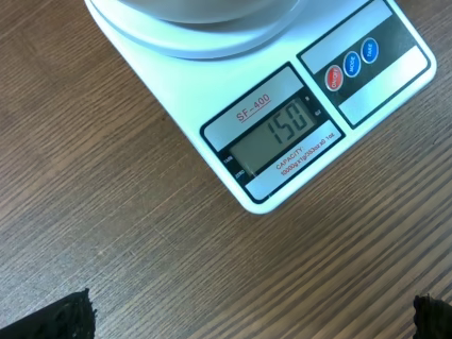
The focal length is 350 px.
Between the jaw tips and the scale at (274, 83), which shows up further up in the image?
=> the scale at (274, 83)
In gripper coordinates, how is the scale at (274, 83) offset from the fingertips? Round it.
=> 0 in right, 2 in up, 5 in forward
